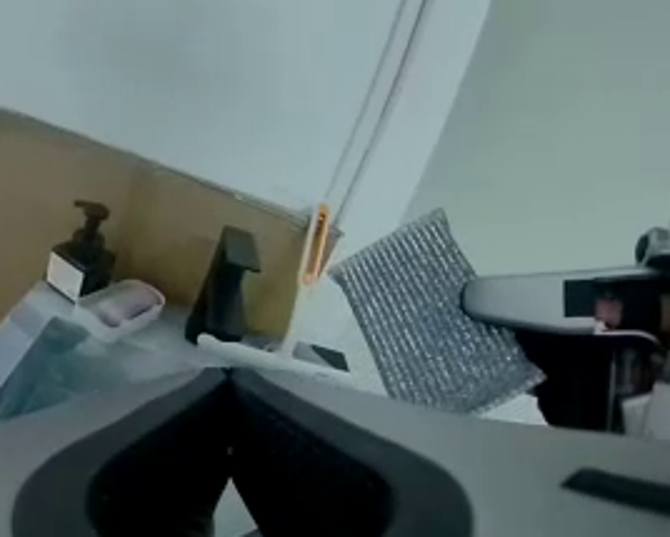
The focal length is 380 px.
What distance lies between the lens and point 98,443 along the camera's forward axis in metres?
0.064

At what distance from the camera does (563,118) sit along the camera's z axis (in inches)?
30.26

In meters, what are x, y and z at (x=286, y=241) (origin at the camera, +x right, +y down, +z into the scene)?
(-0.074, -0.042, 0.586)

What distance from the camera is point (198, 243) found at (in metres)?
0.556

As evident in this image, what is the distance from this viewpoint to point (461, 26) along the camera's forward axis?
0.516 meters

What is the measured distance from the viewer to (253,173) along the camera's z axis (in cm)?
55.3

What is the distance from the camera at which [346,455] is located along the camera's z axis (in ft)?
0.246

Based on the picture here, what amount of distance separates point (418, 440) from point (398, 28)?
0.586 m

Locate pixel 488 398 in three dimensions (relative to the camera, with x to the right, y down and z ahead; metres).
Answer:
(0.095, 0.080, 0.238)

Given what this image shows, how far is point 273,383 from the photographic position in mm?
104

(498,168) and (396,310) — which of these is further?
(498,168)

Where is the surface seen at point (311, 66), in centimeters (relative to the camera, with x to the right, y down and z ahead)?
(-2.3, -29.3, 50.5)

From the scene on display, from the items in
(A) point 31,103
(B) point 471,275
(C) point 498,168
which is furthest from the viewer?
(C) point 498,168

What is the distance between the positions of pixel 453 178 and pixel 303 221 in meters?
0.340

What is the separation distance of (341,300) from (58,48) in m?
0.616

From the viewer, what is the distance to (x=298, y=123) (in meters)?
0.538

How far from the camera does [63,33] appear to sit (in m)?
0.379

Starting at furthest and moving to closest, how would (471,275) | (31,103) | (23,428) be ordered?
(31,103), (471,275), (23,428)

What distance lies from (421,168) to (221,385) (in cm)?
56.0

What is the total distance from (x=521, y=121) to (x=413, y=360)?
26.91 inches

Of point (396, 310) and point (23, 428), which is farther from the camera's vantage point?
point (396, 310)

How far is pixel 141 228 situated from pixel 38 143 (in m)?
0.215
